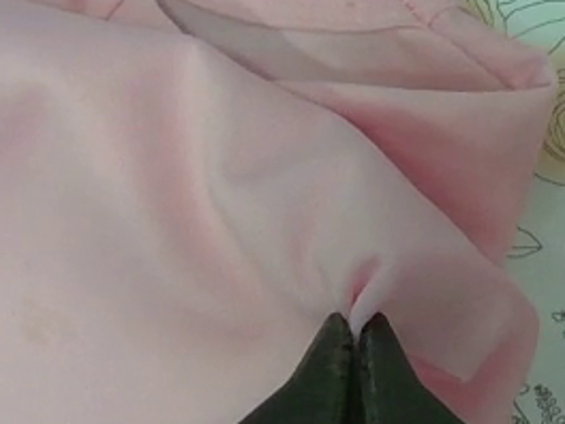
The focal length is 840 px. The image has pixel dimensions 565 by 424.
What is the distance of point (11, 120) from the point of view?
0.652ft

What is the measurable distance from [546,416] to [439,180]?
6.3 cm

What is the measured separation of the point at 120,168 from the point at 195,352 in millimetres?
46

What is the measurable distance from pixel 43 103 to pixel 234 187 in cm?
4.8

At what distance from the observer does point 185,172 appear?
190mm

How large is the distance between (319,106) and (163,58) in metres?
0.036

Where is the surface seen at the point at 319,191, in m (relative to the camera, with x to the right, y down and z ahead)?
(0.008, -0.004, 0.173)

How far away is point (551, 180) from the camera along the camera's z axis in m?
0.190

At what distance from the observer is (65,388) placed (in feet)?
0.700

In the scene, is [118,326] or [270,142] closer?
[270,142]

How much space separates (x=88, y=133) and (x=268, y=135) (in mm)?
42

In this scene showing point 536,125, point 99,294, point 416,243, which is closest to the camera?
point 416,243

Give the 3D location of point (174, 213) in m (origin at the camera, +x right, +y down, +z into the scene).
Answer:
(-0.024, 0.000, 0.192)

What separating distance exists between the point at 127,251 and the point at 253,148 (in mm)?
40

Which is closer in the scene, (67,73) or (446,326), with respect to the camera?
(446,326)

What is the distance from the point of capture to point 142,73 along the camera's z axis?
190 mm

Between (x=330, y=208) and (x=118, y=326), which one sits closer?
(x=330, y=208)

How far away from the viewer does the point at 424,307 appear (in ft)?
0.523

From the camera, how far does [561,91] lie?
0.188 meters

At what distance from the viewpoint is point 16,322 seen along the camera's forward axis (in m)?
0.215

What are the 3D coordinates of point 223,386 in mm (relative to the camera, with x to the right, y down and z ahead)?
(-13, 41, 198)

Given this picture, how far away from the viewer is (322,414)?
96 mm

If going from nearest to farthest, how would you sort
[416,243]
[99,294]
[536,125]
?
[416,243] → [536,125] → [99,294]
